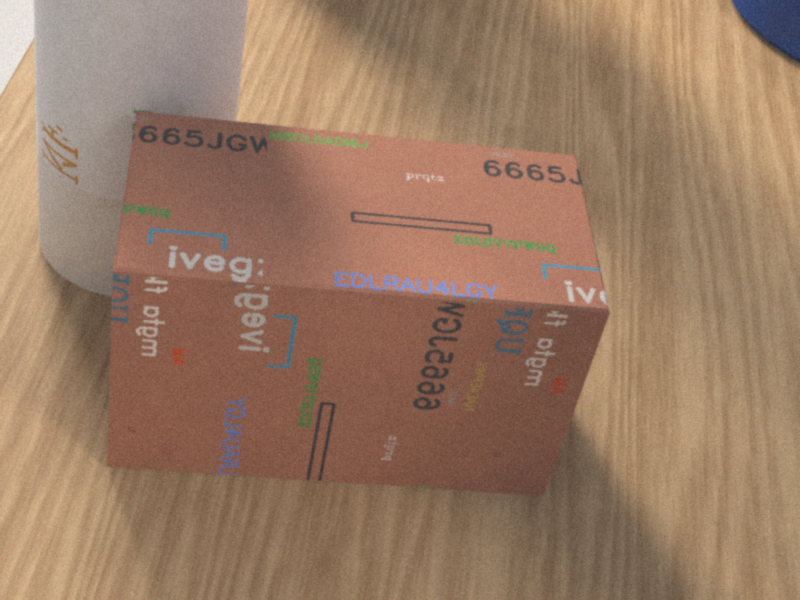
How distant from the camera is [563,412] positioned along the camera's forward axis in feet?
1.276

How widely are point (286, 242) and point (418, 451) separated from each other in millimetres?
76

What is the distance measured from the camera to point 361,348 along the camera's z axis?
368mm

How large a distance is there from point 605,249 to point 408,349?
0.501 feet

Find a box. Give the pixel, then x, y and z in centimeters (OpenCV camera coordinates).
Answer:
[348,307], at (-1.3, 0.2, 35.7)

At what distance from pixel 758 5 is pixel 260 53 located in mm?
221

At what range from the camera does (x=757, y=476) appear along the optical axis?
43.4cm

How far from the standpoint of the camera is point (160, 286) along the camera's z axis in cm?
35.0

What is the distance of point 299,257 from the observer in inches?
14.11

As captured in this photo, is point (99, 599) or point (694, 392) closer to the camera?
point (99, 599)

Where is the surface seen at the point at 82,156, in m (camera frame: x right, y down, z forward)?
(-0.092, -0.042, 0.411)

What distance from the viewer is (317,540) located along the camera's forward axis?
39.1cm

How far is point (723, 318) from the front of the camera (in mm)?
485

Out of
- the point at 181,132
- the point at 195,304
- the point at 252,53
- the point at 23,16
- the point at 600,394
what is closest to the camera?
the point at 195,304

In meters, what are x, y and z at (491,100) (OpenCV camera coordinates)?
(0.036, -0.078, 0.556)

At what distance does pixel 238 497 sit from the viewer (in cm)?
39.7

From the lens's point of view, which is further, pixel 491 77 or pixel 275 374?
pixel 491 77

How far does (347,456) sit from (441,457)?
1.04 inches
